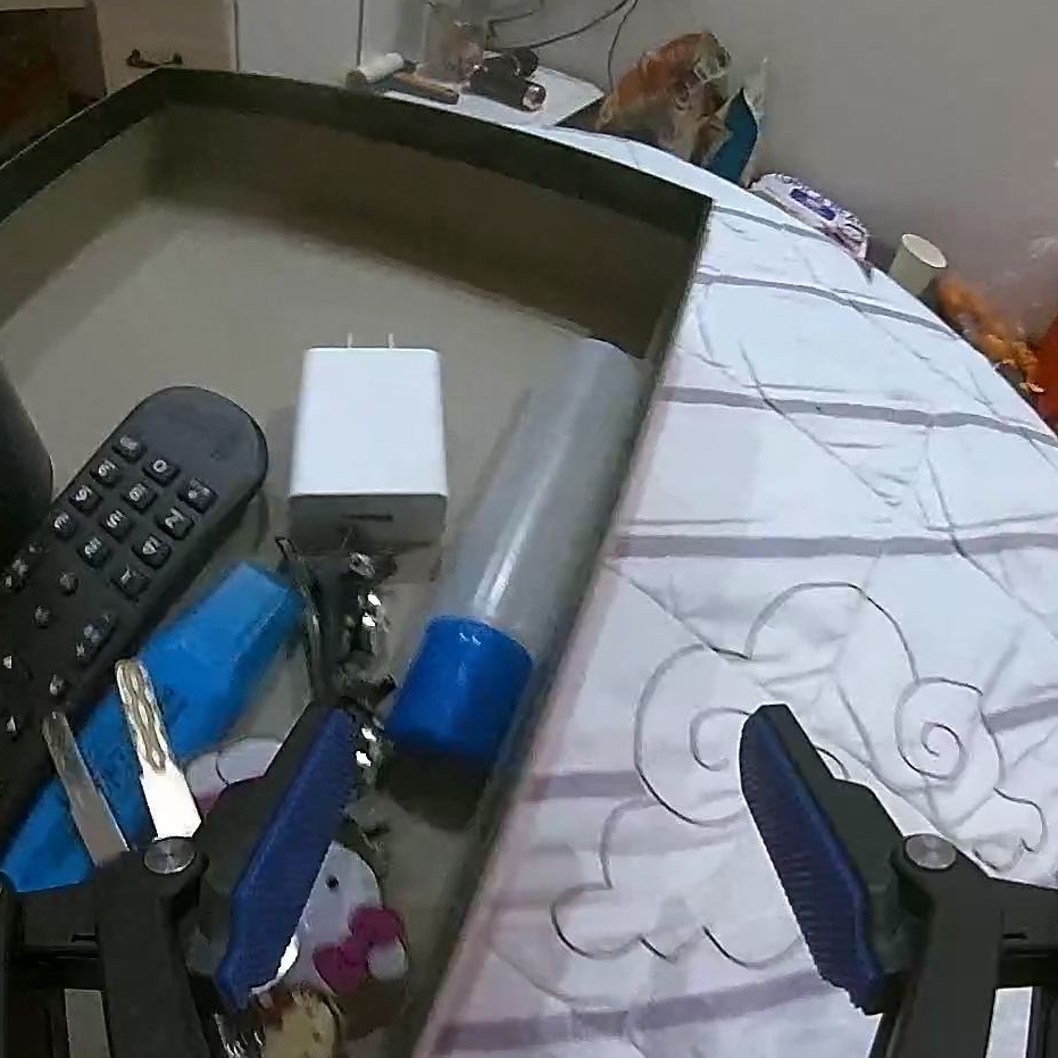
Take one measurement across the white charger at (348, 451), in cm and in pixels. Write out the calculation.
True size ≈ 3.7 cm
Edges: (292, 451), (446, 451)
Apparent size = 446 − 292 = 154 px
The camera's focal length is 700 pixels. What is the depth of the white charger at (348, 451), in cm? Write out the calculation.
Depth = focal length × true size / apparent size = 700 × 3.7 / 154 = 16.8 cm
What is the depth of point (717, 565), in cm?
19.8
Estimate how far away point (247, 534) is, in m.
0.168
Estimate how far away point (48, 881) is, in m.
0.107
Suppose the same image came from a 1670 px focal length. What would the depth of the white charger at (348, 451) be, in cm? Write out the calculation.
Depth = focal length × true size / apparent size = 1670 × 3.7 / 154 = 40.1 cm
